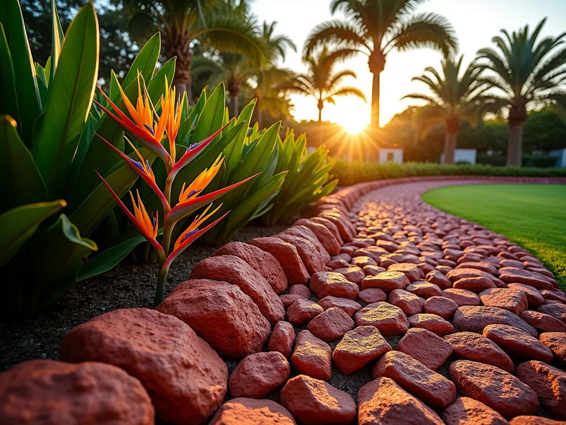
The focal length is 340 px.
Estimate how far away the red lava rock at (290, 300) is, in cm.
123.1
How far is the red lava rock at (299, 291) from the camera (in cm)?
133.1
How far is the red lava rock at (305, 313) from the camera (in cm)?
111.8
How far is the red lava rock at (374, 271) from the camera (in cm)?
159.4
